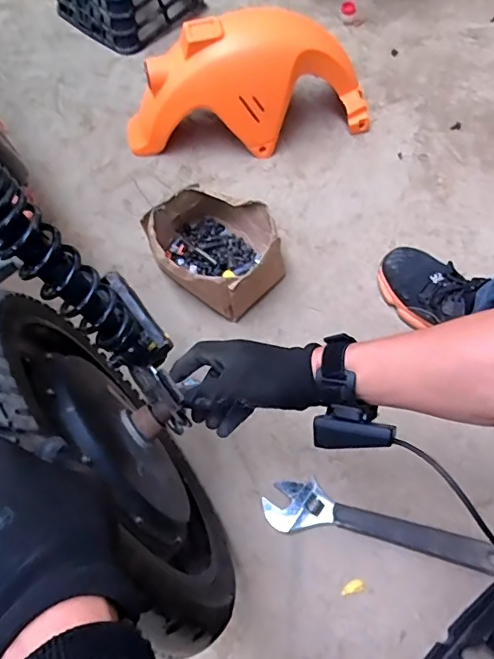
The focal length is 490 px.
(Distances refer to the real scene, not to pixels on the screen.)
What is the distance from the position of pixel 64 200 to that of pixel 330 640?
0.826m

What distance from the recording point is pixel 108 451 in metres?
0.407

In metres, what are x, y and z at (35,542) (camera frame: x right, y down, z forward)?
(-0.095, 0.095, 0.219)

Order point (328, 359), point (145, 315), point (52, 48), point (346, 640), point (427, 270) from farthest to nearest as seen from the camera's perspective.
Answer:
point (52, 48) → point (427, 270) → point (346, 640) → point (145, 315) → point (328, 359)

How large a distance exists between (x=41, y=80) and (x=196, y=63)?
47.5 centimetres

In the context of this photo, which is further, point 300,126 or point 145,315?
point 300,126

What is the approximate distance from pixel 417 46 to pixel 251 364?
0.981 metres

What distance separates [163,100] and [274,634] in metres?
0.854

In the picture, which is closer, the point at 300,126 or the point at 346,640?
the point at 346,640

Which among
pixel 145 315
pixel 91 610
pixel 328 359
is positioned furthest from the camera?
pixel 145 315

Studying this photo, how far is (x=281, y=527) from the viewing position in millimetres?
608

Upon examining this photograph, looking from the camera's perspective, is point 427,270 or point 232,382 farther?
point 427,270

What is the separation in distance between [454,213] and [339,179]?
21.1 centimetres

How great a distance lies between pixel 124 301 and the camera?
0.512 meters

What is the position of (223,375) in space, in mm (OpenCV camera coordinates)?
(-22, 43, 460)

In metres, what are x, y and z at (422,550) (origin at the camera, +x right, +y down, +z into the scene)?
(0.214, 0.270, 0.599)

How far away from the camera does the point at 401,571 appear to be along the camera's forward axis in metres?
0.599

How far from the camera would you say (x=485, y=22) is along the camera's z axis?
1100 mm

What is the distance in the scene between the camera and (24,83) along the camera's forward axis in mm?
1116

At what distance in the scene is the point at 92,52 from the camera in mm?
1145

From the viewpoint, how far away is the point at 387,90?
1.015 m

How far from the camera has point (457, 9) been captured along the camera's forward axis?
1.154 metres

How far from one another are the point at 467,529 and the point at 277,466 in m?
0.246
